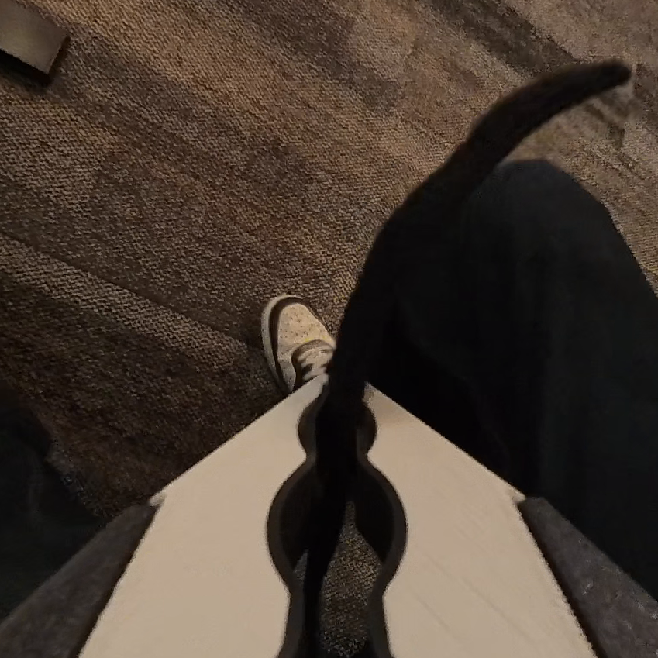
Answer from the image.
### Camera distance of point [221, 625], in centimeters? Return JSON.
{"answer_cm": 7.0}

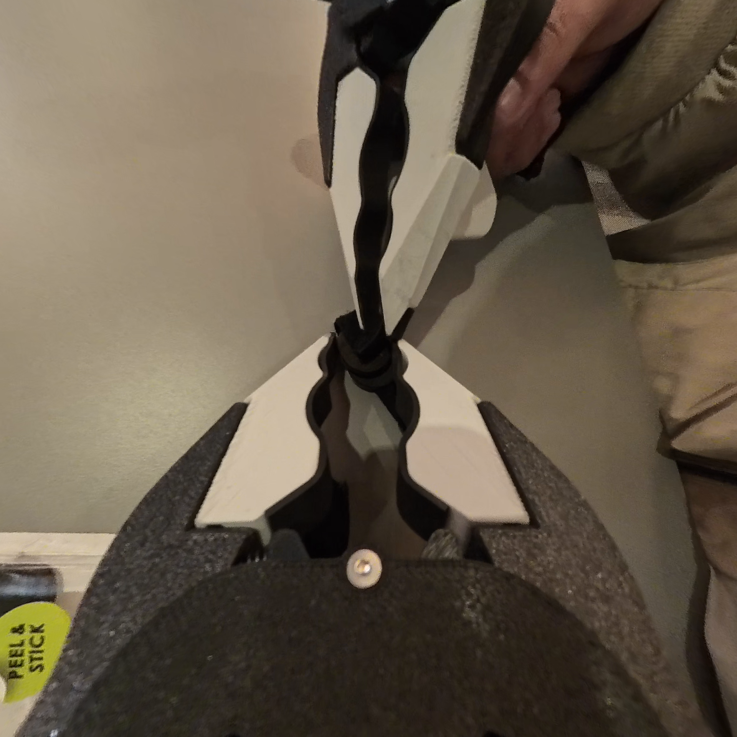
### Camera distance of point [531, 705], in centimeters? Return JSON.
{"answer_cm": 3.9}

